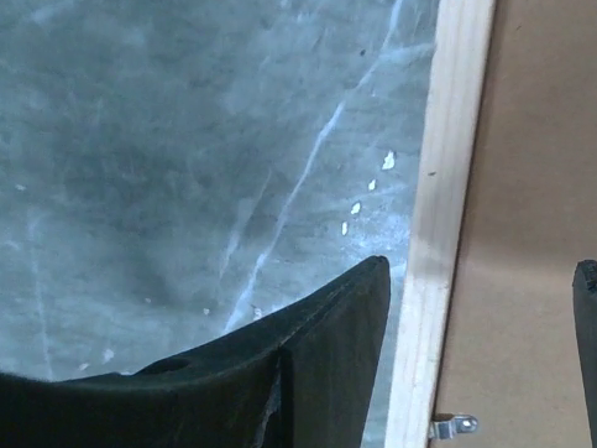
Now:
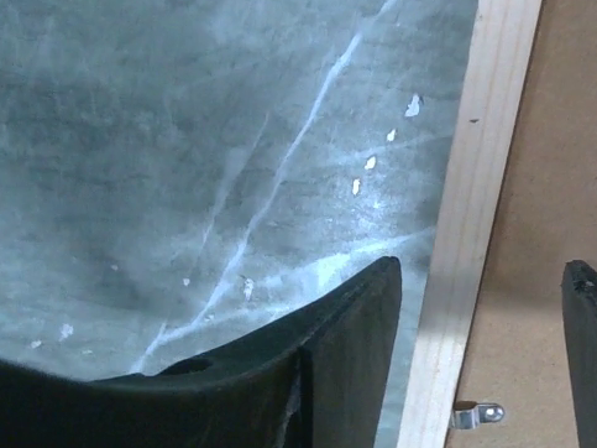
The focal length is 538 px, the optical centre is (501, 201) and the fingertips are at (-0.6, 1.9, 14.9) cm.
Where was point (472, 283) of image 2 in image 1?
[441, 308]
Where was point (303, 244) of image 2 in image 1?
[302, 277]
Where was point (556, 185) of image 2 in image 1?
[508, 223]
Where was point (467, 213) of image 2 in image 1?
[432, 248]
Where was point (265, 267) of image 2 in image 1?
[271, 298]
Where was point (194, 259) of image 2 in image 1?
[213, 291]
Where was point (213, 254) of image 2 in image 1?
[228, 287]
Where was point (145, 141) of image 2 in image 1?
[172, 195]
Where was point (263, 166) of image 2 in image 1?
[268, 213]
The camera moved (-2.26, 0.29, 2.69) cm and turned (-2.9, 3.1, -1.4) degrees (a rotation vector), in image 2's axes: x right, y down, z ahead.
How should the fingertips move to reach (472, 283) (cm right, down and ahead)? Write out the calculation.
Match in image 1: (441, 308)
Lens distortion: small
Corrected for the turn = (441, 308) rotated by (2.9, -3.1, 1.4) degrees = (410, 279)
Disparity in x = 410 - 472 = -62 px
Pixels from centre = 410 - 501 = -91 px
Depth = (focal length × move right - pixels from centre × move ahead) / disparity = (538 × (-2.26) - (-91) × 2.69) / (-62) = (-1215.88 - (-244.79)) / (-62) = -971.09 / (-62) = 15.7 cm
Right of the camera = (x - centre x) × depth / focal length = (472 - 501) × 15.7 / 538 = -0.8 cm
Down from the camera = (y - centre y) × depth / focal length = (283 - 201) × 15.7 / 538 = 2.4 cm
Offset = (right, down, depth) - fingertips = (-0.8, 2.4, 15.7) - (-0.6, 1.9, 14.9) = (-0.2, 0.5, 0.8) cm
Would the fingertips close on that exact spot? yes
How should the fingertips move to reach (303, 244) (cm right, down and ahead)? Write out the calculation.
Match in image 1: (302, 277)
Lens distortion: small
Corrected for the turn = (302, 277) rotated by (2.9, -3.1, 1.4) degrees = (268, 245)
Disparity in x = 268 - 303 = -35 px
Pixels from centre = 268 - 501 = -233 px
Depth = (focal length × move right - pixels from centre × move ahead) / disparity = (538 × (-2.26) - (-233) × 2.69) / (-35) = (-1215.88 - (-626.77)) / (-35) = -589.11 / (-35) = 16.8 cm
Right of the camera = (x - centre x) × depth / focal length = (303 - 501) × 16.8 / 538 = -6.2 cm
Down from the camera = (y - centre y) × depth / focal length = (244 - 201) × 16.8 / 538 = 1.3 cm
Offset = (right, down, depth) - fingertips = (-6.2, 1.3, 16.8) - (-0.6, 1.9, 14.9) = (-5.6, -0.6, 1.9) cm
Would the fingertips close on that exact spot? no
